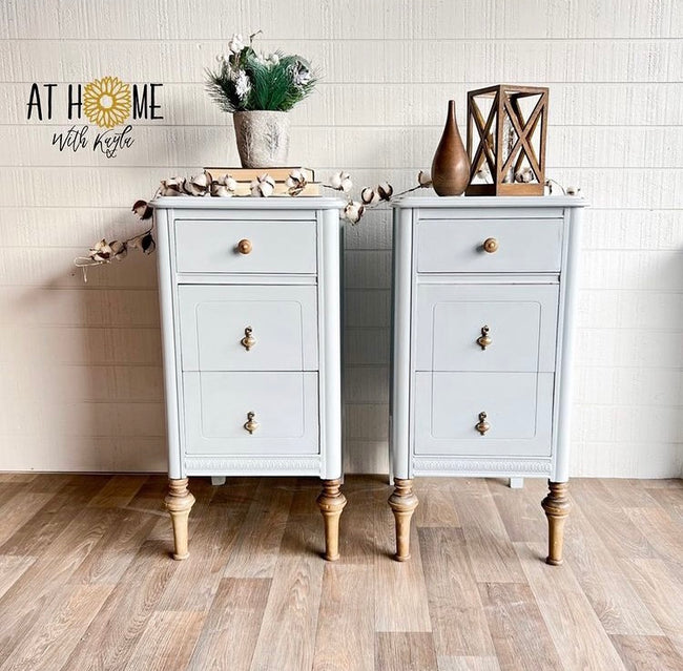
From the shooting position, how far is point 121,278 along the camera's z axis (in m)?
2.14

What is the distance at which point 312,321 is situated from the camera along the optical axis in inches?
62.7

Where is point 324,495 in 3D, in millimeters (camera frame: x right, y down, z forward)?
(-42, 385, 1687)

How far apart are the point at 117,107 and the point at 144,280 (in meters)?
0.51

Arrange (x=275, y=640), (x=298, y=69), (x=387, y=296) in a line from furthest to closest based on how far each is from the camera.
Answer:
(x=387, y=296), (x=298, y=69), (x=275, y=640)

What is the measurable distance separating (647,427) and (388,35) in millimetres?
1409

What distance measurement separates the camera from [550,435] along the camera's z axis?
5.33ft

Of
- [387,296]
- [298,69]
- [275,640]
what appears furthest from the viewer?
[387,296]

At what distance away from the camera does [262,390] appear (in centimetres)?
163

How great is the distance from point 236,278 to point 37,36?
1.06m

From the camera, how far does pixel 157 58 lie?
79.0 inches

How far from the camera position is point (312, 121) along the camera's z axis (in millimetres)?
2029

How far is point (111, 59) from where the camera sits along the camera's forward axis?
2.01m

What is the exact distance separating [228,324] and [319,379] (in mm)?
244

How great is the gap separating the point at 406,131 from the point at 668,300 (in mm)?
933

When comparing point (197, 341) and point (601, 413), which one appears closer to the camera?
point (197, 341)

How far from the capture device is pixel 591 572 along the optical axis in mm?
1622

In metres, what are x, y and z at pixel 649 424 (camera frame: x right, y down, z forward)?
(0.95, 0.28, 2.16)

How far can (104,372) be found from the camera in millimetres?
2199

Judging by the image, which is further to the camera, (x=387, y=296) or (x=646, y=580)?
(x=387, y=296)

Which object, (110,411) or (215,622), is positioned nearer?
(215,622)

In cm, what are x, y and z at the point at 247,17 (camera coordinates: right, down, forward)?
(-27, -90, 197)

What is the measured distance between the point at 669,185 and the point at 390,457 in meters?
1.14
